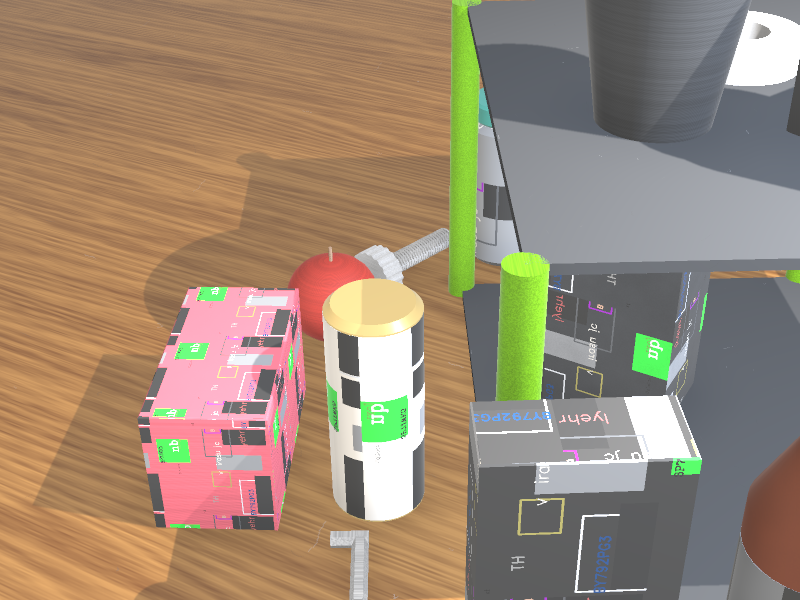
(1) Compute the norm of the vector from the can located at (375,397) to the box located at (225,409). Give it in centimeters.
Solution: 8.1 centimeters
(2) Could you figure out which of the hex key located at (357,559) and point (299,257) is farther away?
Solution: Point (299,257)
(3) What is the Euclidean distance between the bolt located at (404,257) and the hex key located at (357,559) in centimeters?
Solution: 29.4 centimeters
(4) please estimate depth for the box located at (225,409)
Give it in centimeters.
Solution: 60.2 centimeters
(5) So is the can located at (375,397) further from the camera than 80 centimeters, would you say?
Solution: No
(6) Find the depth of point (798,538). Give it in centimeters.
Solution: 43.8 centimeters
